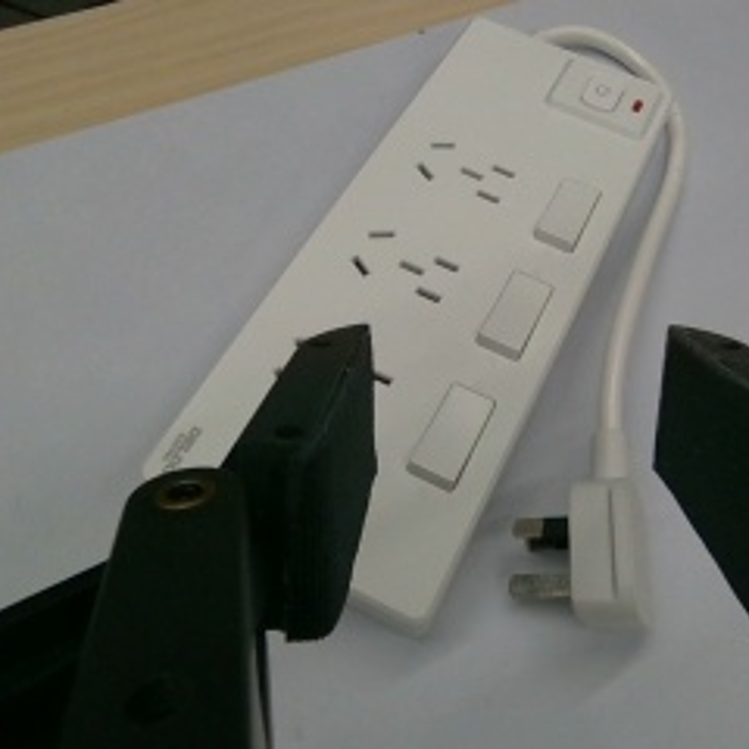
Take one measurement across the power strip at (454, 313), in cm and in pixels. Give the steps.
Actual size ≈ 8.5 cm
Edges: (319, 230), (545, 369)
Size in pixels = √((545 − 319)² + (369 − 230)²) = 265 px
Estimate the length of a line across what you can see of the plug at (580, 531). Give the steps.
Actual size ≈ 3.2 cm
Edges: (580, 485), (580, 616)
Size in pixels = 616 − 485 = 131 px
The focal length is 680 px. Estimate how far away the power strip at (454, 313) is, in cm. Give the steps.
Distance = focal length × actual size / size in pixels = 680 × 8.5 / 265 = 21.8 cm
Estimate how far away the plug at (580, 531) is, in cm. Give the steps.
Distance = focal length × actual size / size in pixels = 680 × 3.2 / 131 = 16.6 cm
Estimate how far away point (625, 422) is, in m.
0.21
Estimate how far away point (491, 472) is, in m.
0.18
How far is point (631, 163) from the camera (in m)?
0.24
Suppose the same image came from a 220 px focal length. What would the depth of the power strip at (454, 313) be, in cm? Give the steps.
Distance = focal length × actual size / size in pixels = 220 × 8.5 / 265 = 7.1 cm
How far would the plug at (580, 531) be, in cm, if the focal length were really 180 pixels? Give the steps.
Distance = focal length × actual size / size in pixels = 180 × 3.2 / 131 = 4.4 cm
